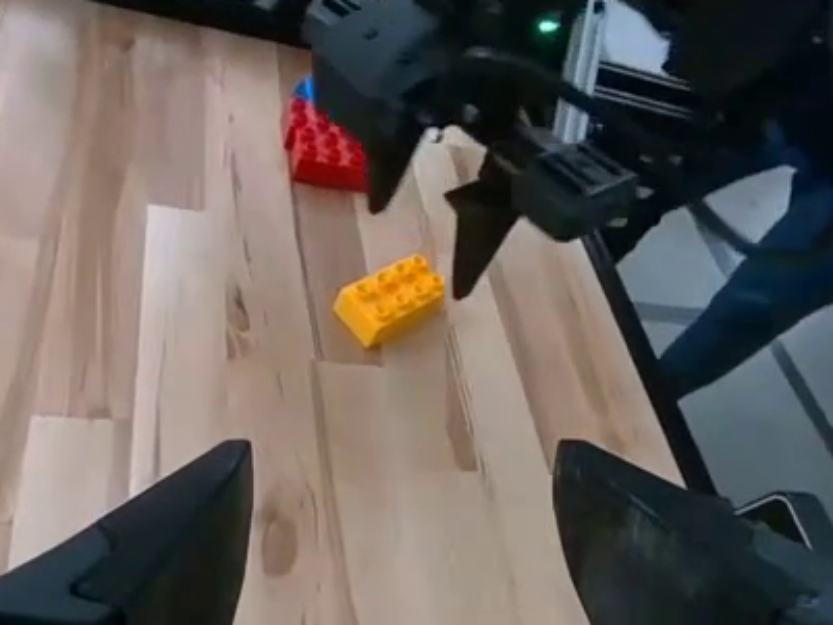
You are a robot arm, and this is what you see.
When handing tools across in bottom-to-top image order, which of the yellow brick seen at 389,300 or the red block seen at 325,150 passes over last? The red block
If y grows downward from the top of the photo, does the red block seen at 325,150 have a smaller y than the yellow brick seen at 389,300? Yes
